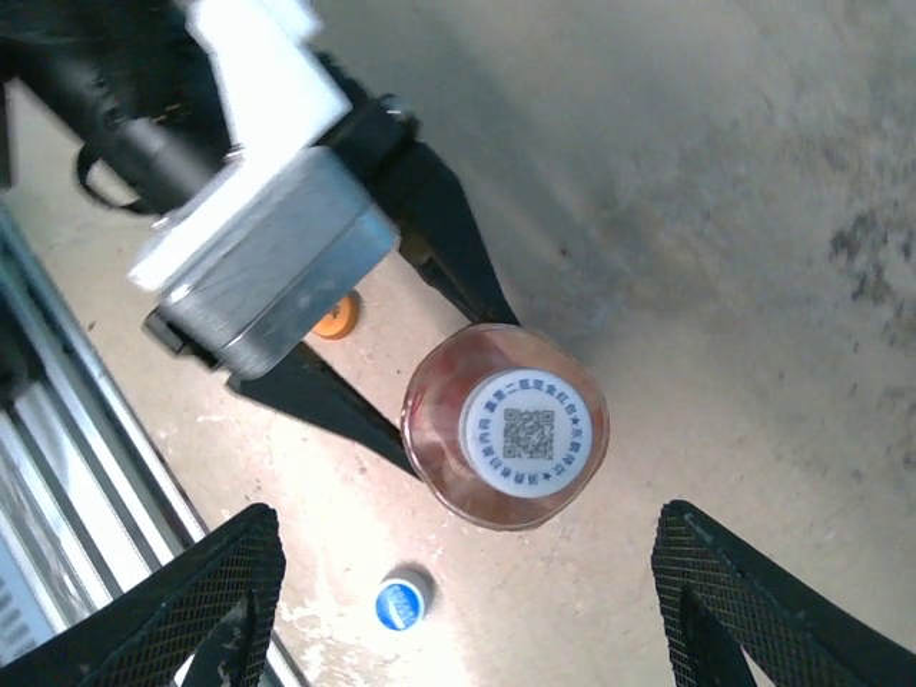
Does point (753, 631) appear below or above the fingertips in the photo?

below

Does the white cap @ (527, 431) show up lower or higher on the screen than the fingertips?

higher

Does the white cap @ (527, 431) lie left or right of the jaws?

right

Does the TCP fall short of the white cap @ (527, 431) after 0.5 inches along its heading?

yes

